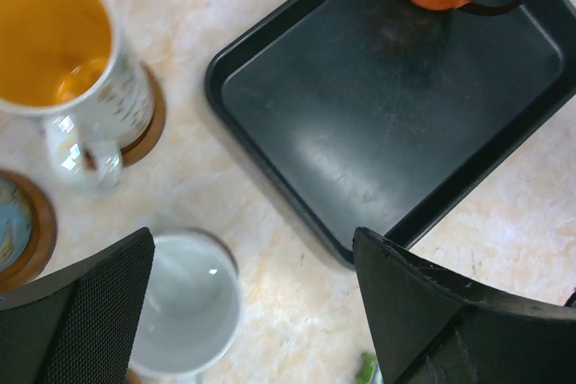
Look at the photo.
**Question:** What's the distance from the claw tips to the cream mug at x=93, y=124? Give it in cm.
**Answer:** 13.6

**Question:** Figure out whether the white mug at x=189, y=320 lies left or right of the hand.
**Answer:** left

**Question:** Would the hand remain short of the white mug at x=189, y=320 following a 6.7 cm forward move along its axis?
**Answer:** No.

